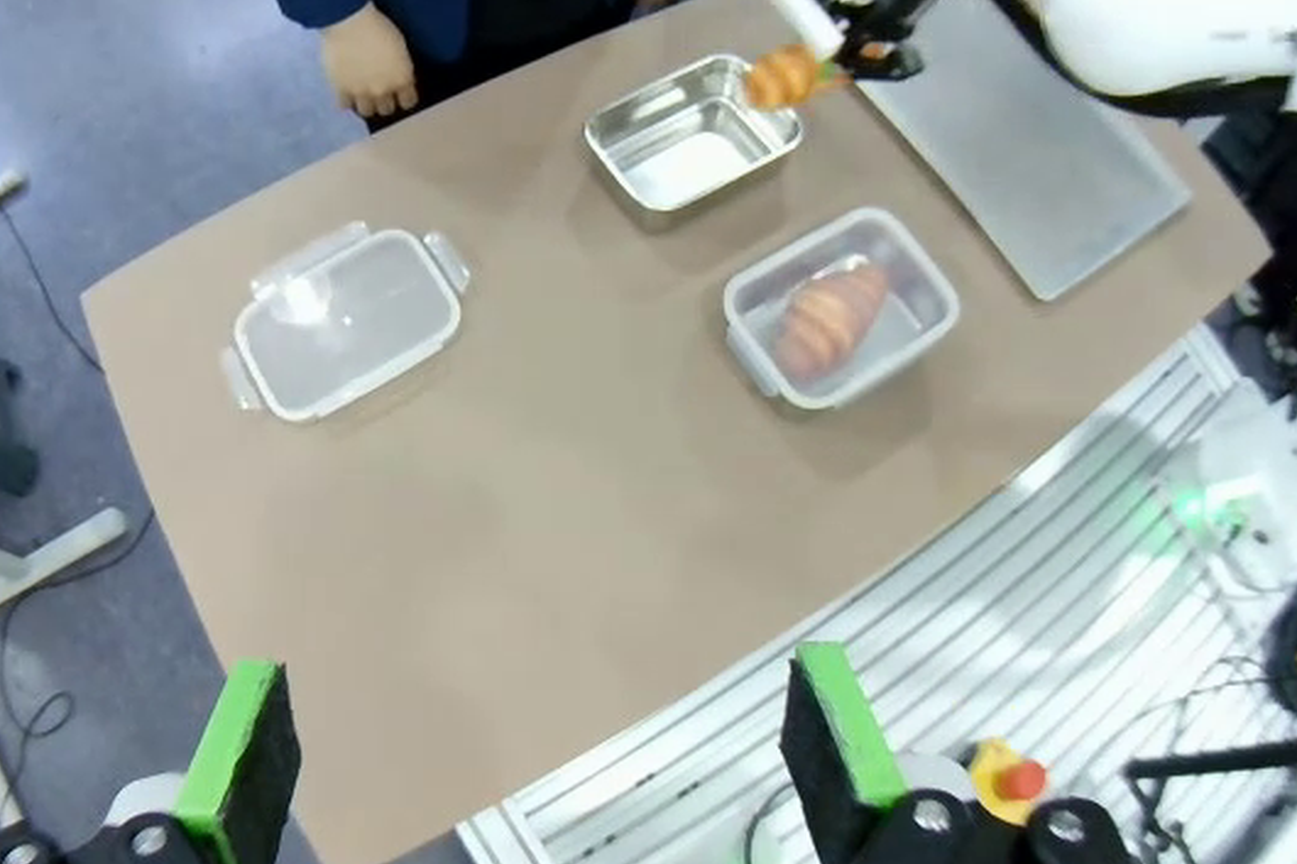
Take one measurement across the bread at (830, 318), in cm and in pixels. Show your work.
Actual size ≈ 6.9 cm
Edge pixels: (800, 288), (857, 345)
Apparent size = √((857 − 800)² + (345 − 288)²) = 81 px
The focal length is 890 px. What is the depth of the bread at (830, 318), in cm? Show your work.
Distance from the camera = focal length × actual size / apparent size = 890 × 6.9 / 81 = 75.8 cm
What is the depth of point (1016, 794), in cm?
65.6
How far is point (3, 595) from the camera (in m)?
1.543
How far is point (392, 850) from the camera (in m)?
0.623
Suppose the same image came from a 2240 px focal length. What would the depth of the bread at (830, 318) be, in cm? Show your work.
Distance from the camera = focal length × actual size / apparent size = 2240 × 6.9 / 81 = 190.8 cm
